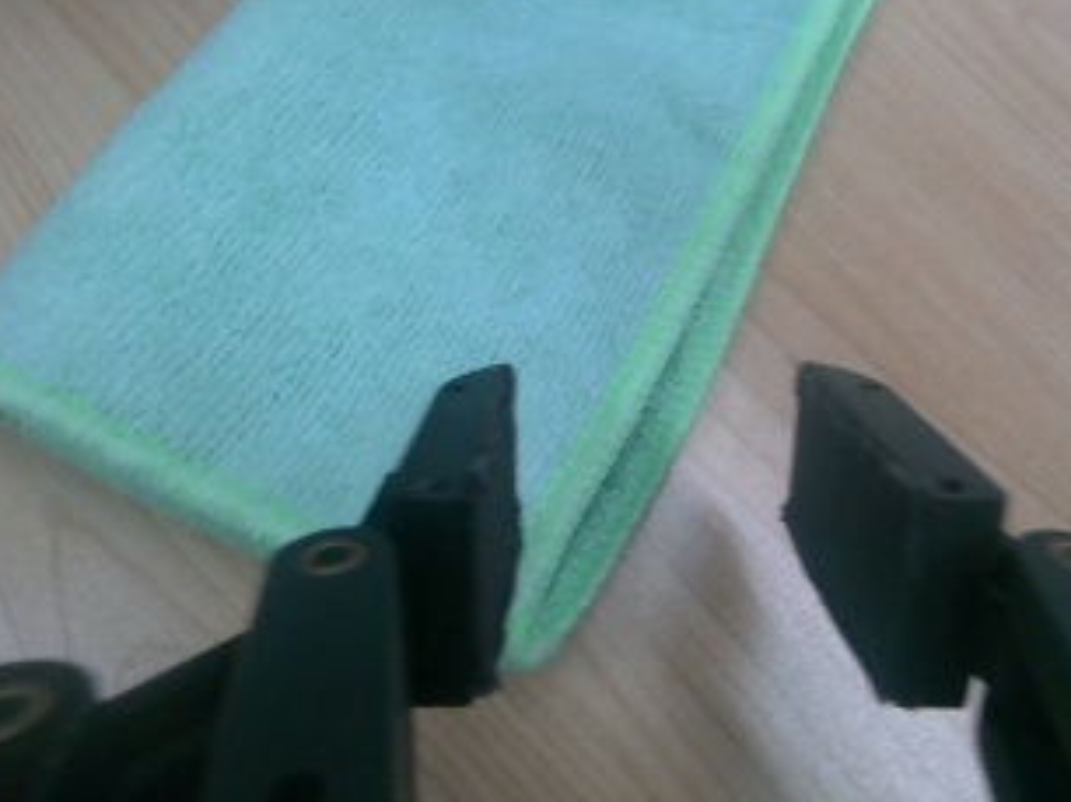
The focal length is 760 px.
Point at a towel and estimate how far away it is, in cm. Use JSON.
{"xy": [449, 173], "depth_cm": 15.8}
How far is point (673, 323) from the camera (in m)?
0.146
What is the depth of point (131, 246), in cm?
14.5
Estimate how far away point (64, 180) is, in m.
0.162
